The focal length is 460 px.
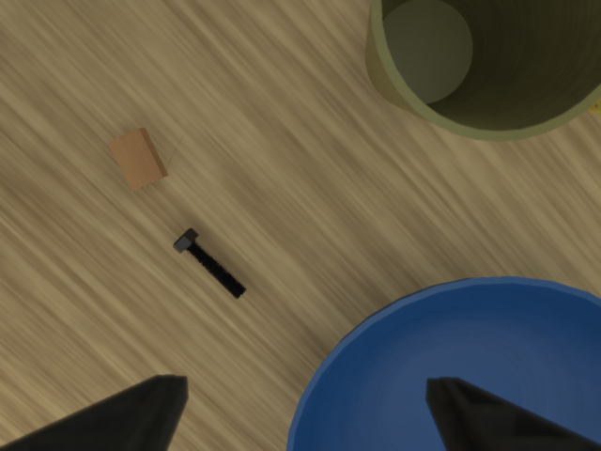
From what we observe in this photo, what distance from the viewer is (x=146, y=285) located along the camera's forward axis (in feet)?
0.817

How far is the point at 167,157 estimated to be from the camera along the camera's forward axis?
0.769 ft

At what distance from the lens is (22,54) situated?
0.224m

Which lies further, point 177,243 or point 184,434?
point 184,434

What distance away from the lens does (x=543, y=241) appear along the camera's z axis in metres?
0.243

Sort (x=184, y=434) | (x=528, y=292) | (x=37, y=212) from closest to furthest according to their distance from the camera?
(x=528, y=292)
(x=37, y=212)
(x=184, y=434)

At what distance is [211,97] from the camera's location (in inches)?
8.98

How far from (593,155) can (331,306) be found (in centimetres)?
15.4

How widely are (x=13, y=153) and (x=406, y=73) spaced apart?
0.653 feet

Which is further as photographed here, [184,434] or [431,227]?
[184,434]

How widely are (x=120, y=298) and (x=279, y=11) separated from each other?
0.551 ft

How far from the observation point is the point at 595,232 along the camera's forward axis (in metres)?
0.242

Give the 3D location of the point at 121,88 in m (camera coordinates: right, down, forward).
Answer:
(-0.088, -0.067, 0.227)

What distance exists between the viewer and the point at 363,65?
225 millimetres

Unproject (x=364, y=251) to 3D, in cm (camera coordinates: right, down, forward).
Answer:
(3.4, 1.4, 24.4)

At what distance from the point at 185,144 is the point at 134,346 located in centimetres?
11.5

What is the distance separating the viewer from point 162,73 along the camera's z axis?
226 millimetres

